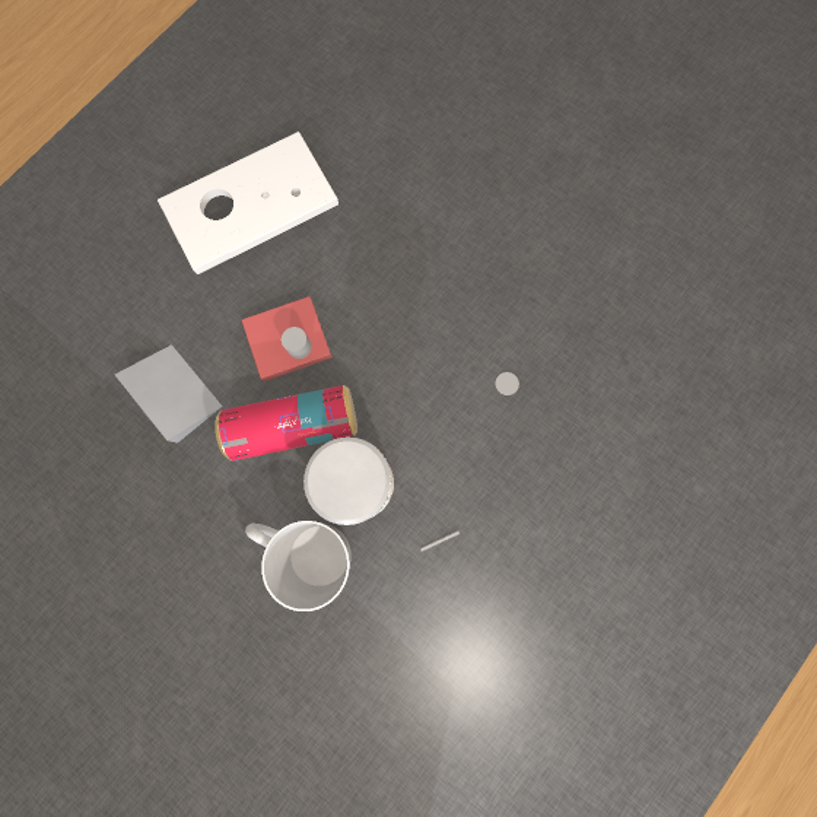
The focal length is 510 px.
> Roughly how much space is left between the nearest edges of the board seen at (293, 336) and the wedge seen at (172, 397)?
approx. 5.2 centimetres
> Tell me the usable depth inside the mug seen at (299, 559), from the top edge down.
approx. 7.6 centimetres
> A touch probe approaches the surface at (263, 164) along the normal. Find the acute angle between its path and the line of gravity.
approx. 0 deg
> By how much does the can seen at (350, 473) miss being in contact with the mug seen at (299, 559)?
approx. 0.7 centimetres
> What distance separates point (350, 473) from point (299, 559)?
approx. 14.7 centimetres
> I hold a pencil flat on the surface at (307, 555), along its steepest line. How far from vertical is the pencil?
approx. 90 deg
